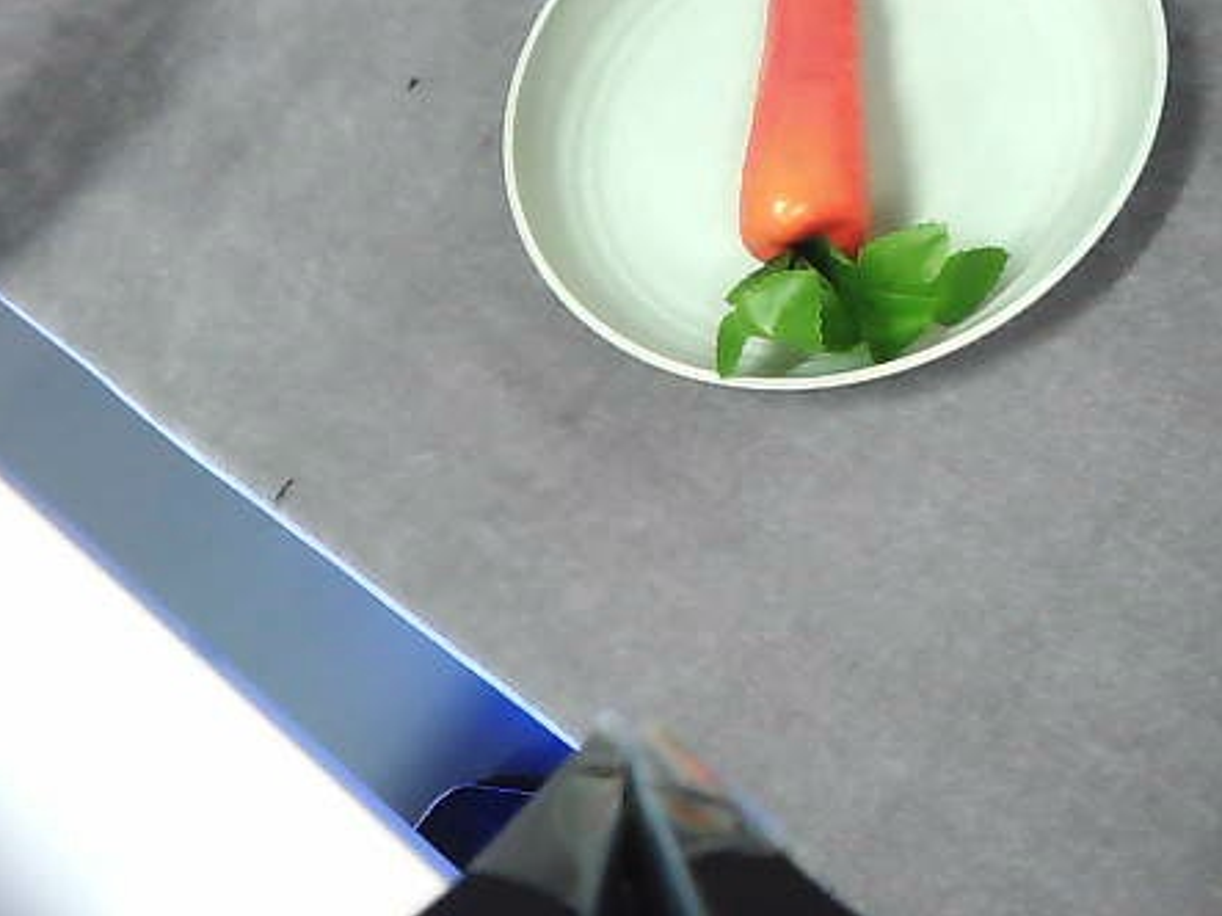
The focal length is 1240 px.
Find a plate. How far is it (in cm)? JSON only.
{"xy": [1010, 4], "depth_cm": 39.0}
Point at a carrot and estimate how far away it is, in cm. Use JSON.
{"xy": [809, 136], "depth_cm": 35.8}
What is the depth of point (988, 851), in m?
0.322
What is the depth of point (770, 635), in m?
0.356
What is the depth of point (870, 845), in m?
0.331
